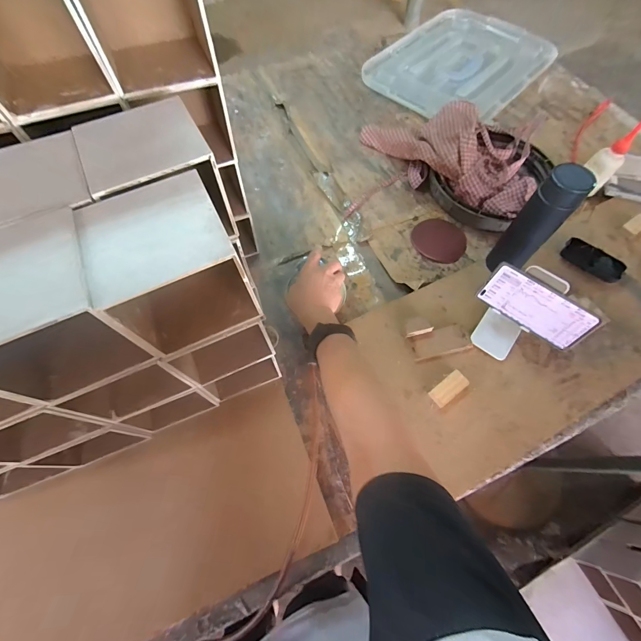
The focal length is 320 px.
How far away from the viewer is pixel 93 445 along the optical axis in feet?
1.609

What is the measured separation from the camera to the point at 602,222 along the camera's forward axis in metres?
0.688

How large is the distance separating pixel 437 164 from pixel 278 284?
43.8 centimetres

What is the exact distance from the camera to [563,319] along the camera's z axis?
49.2 centimetres

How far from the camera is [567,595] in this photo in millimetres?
1001

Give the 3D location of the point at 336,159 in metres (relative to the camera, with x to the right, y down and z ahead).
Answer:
(0.039, -0.395, 0.774)

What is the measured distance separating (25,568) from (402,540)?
1.824 feet

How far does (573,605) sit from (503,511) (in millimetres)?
295

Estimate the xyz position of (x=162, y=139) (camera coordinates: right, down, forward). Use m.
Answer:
(-0.155, -0.177, 0.308)

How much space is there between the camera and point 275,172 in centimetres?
76.3

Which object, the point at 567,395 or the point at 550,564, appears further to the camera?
the point at 550,564

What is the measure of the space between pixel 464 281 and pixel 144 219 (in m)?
0.565

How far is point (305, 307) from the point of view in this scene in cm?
46.9

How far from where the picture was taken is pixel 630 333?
585 mm

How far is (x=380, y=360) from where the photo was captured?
1.771 feet

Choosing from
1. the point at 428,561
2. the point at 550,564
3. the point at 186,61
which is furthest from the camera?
the point at 550,564

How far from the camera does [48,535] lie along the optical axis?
452 millimetres

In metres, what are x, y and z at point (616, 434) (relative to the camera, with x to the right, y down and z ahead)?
(1.158, 0.448, 1.233)

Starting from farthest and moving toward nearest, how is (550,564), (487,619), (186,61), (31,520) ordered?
(550,564)
(31,520)
(186,61)
(487,619)

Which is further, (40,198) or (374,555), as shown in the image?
(40,198)

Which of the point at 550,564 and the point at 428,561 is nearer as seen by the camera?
the point at 428,561

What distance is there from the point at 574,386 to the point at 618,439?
3.511 feet

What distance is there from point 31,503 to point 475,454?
664mm
